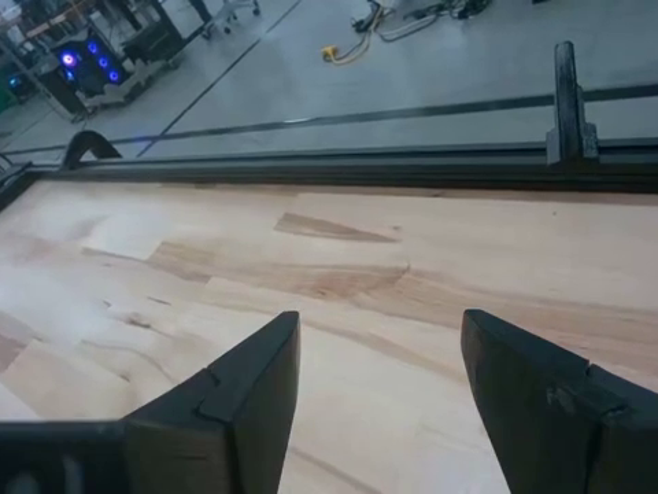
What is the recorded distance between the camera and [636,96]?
1.41 metres

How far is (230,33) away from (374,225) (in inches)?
166.31

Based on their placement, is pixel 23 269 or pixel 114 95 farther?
pixel 114 95

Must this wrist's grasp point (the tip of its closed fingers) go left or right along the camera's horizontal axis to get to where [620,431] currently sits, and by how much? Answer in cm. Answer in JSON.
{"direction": "right", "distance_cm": 2.3}

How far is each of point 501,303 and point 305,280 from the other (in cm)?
11.6

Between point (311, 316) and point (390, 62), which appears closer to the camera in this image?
point (311, 316)

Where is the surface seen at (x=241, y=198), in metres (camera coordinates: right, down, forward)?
(-0.072, -0.040, 0.373)

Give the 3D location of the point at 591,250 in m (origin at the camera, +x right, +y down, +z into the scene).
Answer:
(0.121, 0.002, 0.201)

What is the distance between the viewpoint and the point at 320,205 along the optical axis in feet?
1.04

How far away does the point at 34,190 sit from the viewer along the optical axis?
64.5 centimetres

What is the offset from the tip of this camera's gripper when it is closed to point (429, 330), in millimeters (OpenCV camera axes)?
(34, 20, 97)

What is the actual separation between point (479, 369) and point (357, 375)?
0.12 m

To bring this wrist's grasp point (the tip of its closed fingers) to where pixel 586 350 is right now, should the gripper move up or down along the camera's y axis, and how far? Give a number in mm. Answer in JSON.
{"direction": "down", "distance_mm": 21}

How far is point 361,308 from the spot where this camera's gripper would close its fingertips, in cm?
12.6

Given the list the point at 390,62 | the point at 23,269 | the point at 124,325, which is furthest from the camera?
the point at 390,62

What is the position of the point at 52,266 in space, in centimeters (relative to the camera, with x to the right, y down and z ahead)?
(-27.1, 2.0, 44.0)

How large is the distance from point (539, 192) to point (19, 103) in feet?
17.48

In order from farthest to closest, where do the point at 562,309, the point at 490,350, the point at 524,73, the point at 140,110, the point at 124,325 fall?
the point at 140,110, the point at 524,73, the point at 124,325, the point at 562,309, the point at 490,350

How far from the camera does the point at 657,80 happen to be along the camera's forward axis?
56.04 inches

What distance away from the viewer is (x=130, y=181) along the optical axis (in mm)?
508

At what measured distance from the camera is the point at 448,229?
247 mm

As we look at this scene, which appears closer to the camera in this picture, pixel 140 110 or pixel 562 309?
pixel 562 309

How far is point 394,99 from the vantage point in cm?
206.3

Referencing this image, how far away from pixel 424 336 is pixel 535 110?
163.2cm

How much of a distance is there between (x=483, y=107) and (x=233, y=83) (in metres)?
2.03

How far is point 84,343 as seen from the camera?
1.062ft

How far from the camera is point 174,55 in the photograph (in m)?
3.91
